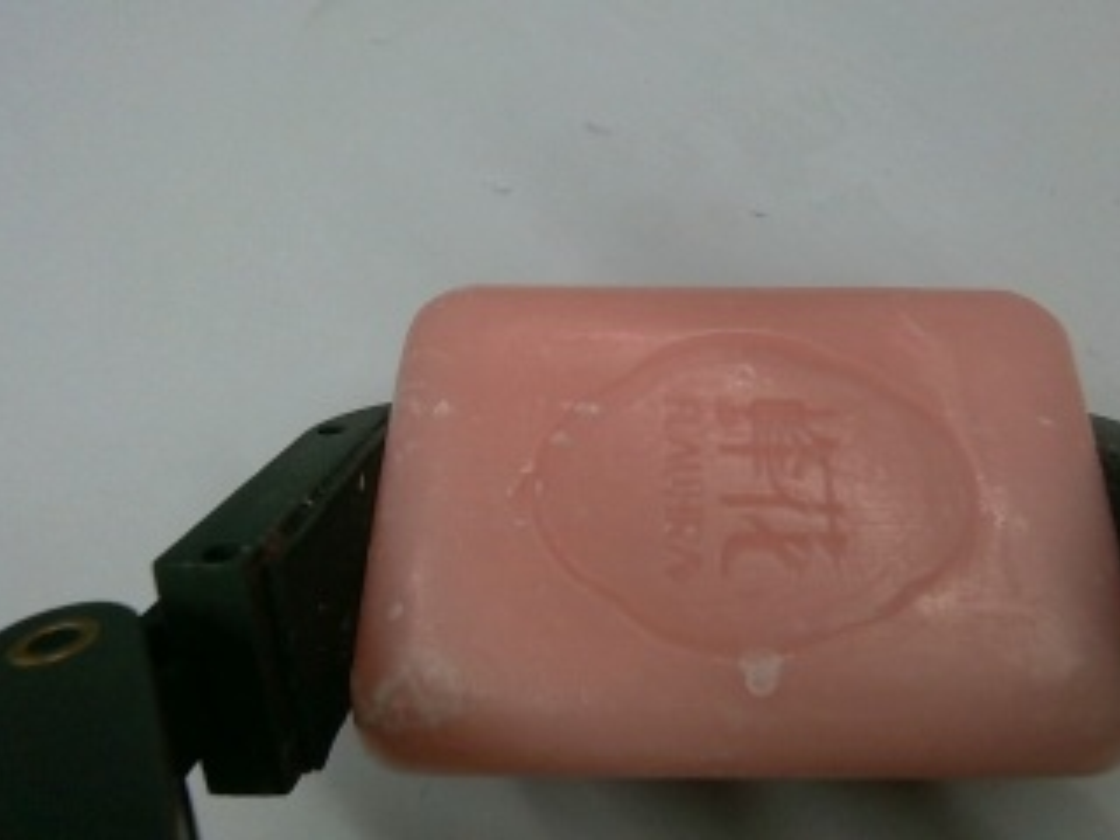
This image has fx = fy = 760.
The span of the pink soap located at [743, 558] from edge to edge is 5 cm.
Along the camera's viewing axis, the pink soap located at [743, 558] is 7 cm out.
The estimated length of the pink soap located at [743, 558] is 7 cm.
